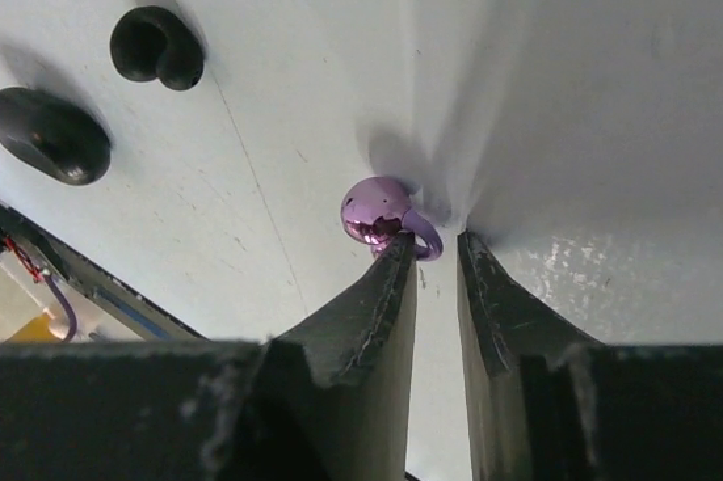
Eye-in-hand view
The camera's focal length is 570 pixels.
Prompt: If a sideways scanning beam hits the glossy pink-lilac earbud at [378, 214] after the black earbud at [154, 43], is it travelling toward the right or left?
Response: Right

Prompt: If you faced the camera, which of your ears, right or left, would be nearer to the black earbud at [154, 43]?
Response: Right

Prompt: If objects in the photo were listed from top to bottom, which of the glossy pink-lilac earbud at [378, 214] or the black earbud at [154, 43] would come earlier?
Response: The black earbud

